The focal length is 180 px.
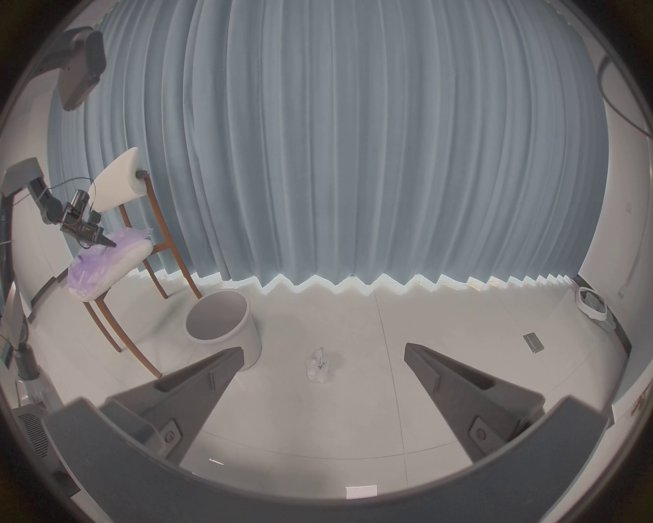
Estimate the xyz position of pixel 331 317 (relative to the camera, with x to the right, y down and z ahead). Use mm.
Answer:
(23, 239, 757)

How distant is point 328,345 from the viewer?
0.641 metres

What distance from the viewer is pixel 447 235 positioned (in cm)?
72.6

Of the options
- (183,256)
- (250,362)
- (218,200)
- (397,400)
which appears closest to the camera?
(397,400)

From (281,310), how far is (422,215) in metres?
0.758

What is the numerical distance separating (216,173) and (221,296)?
53.3 cm

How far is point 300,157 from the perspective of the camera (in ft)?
2.132

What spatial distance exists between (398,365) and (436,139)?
32.86 inches

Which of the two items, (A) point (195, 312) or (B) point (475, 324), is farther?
(B) point (475, 324)

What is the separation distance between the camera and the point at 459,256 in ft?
2.560

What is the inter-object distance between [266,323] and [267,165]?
0.696 meters

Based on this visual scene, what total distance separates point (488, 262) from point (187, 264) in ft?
5.778

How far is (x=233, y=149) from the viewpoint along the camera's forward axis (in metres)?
0.556

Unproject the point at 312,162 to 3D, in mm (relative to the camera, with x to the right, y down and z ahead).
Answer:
(-56, -416, 671)

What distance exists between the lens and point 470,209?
0.640 m

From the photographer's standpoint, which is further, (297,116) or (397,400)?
(297,116)

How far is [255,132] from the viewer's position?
1.974 feet

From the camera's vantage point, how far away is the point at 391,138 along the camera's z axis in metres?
0.545

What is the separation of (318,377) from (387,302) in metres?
0.471

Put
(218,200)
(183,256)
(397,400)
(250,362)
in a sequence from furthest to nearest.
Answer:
(183,256)
(218,200)
(250,362)
(397,400)

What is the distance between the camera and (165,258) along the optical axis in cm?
91.2

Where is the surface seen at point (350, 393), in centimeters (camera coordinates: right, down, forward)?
(8.0, 41.8, 48.2)
